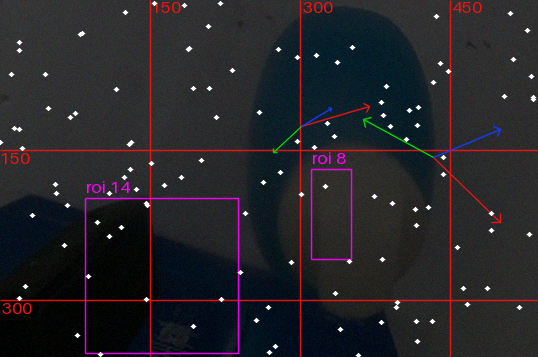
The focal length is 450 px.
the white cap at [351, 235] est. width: 1.2 inches
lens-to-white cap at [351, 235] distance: 3.5 inches
